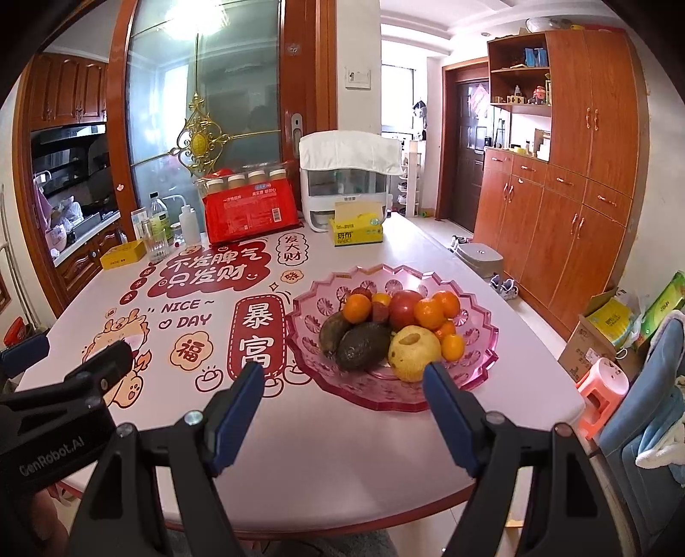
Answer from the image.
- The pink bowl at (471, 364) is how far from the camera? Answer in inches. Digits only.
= 11.1
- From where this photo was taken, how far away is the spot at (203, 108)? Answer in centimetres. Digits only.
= 63.1
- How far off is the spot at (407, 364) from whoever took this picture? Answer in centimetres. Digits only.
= 28.7
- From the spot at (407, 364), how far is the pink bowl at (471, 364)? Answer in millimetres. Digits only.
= 82
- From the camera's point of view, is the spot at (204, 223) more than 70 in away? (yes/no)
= No
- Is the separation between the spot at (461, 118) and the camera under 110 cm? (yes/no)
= No
